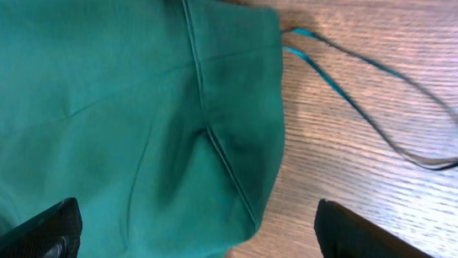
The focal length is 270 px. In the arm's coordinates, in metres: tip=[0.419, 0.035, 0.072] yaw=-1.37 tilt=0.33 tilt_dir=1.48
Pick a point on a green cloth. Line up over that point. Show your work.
Green cloth: at (110, 73)
Going straight down, the gripper lands at: (239, 143)
Offset right in the image ≈ -0.089 m
Offset up in the image ≈ 0.028 m
Image right, in the arm's axes = (cos(yaw), sin(yaw)) = (cos(-1.37), sin(-1.37)) = (0.199, -0.980)
Image up, in the arm's axes = (-sin(yaw), cos(yaw)) = (0.980, 0.199)
Move = offset right × image right + offset up × image up = -0.089 × (0.199, -0.980) + 0.028 × (0.980, 0.199) = (0.010, 0.093) m
New position = tip + move = (0.419, 0.035) + (0.010, 0.093) = (0.429, 0.128) m
Length of the move = √(0.010² + 0.093²) = 0.094 m
Lined up already (within 0.02 m)? 0.094 ≥ 0.02, so no
